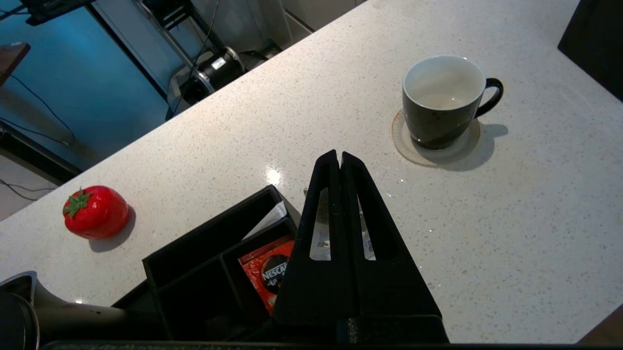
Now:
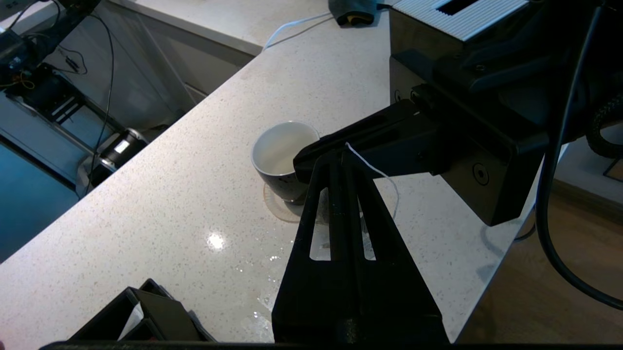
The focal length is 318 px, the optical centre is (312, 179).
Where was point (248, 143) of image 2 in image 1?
[376, 76]
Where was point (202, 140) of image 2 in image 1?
[326, 64]
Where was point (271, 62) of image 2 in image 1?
out of view
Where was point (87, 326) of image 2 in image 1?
[229, 211]
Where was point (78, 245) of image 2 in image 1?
[198, 141]
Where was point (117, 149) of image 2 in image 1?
[213, 65]
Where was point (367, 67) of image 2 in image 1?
[527, 15]
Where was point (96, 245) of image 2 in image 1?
[215, 144]
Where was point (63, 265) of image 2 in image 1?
[184, 156]
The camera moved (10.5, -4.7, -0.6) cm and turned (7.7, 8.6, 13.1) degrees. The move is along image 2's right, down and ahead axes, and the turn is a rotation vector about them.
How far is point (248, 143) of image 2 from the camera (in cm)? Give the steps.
Match in image 1: (376, 76)
Lens distortion: small
With the camera's turn undone = (376, 76) rotated by (-7.7, -8.6, -13.1) degrees = (307, 116)
Parallax in x = 307 − 248 = 59 px
Pixels from centre = 307 − 312 = -5 px
Depth = (focal length × move right − pixels from centre × move ahead) ÷ parallax = (318 × 10.5 − (-5) × (-0.6)) ÷ 59 = (3339 − 3) ÷ 59 = 3336 ÷ 59 = 56.5 cm
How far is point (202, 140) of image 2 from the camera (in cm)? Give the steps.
Match in image 1: (326, 64)
Lens distortion: small
With the camera's turn undone = (326, 64) rotated by (-7.7, -8.6, -13.1) degrees = (258, 114)
Parallax in x = 258 − 202 = 56 px
Pixels from centre = 258 − 312 = -54 px
Depth = (focal length × move right − pixels from centre × move ahead) ÷ parallax = (318 × 10.5 − (-54) × (-0.6)) ÷ 56 = (3339 − 32.4) ÷ 56 = 3306.6 ÷ 56 = 59.0 cm
